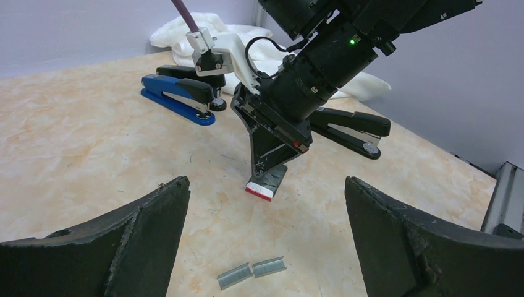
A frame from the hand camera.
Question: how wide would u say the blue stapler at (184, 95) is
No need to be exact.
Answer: about 6 centimeters

